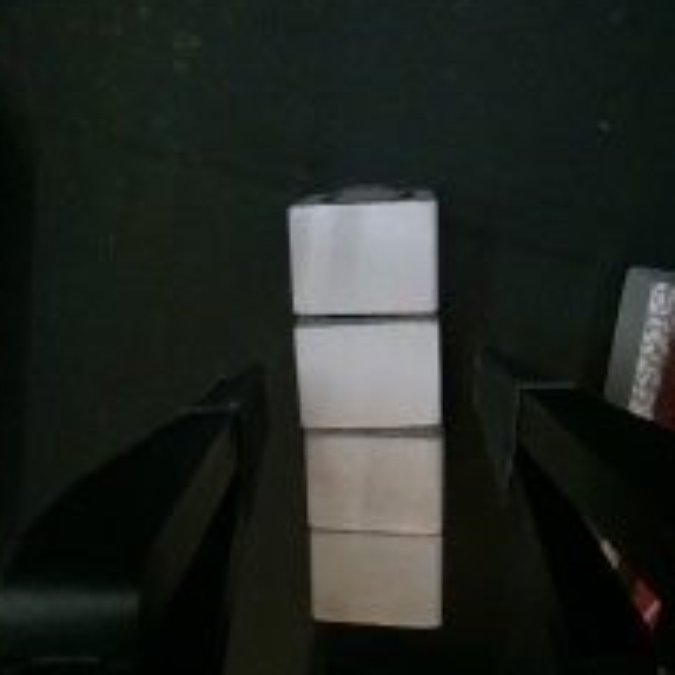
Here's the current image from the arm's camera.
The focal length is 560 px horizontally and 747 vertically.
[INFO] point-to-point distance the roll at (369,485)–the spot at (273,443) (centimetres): 5.7
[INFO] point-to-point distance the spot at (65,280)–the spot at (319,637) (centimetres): 13.0
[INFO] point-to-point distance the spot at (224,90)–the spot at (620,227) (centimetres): 12.2
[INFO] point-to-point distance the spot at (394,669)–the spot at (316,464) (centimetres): 8.8
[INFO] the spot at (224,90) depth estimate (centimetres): 17.1
